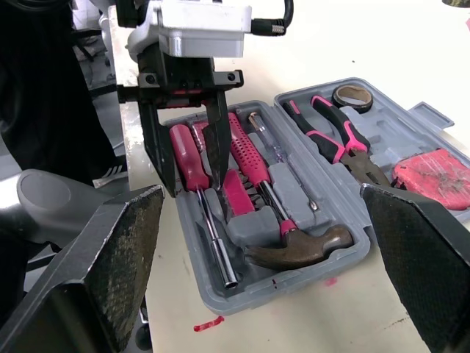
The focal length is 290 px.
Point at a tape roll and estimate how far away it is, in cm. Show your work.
Position in the image: (356, 97)
Edges: (333, 92), (372, 103)
Apparent span = √((372 − 333)² + (103 − 92)²) = 41 px
Physical span ≈ 4.3 cm
Distance = focal length × physical span ÷ apparent span = 290 × 4.3 ÷ 41 = 30.4 cm
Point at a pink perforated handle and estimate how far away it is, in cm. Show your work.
Position in the image: (245, 154)
Edges: (233, 156), (253, 145)
Apparent span = √((253 − 233)² + (156 − 145)²) = 23 px
Physical span ≈ 2.1 cm
Distance = focal length × physical span ÷ apparent span = 290 × 2.1 ÷ 23 = 26.5 cm
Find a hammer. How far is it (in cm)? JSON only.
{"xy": [304, 250], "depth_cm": 19.3}
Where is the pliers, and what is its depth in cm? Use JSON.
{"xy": [351, 154], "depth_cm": 26.3}
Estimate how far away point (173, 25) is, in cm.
13.0
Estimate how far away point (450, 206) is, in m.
0.213
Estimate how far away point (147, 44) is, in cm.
18.2
